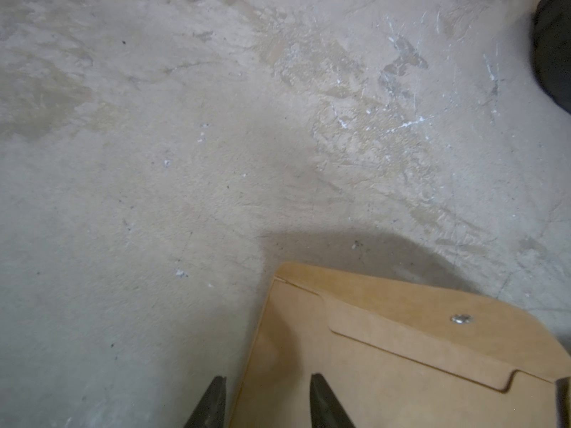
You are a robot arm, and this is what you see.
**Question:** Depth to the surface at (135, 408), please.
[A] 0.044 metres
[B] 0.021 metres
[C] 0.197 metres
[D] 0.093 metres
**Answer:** [D] 0.093 metres

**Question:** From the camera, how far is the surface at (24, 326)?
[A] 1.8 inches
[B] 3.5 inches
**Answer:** [B] 3.5 inches

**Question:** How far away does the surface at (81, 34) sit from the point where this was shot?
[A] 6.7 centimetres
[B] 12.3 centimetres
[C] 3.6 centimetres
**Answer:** [B] 12.3 centimetres

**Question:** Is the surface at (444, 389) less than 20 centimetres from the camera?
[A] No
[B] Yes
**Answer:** [B] Yes

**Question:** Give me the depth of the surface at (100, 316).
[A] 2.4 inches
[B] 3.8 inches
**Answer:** [B] 3.8 inches

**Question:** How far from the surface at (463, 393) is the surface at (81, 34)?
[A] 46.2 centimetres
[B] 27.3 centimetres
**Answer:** [B] 27.3 centimetres

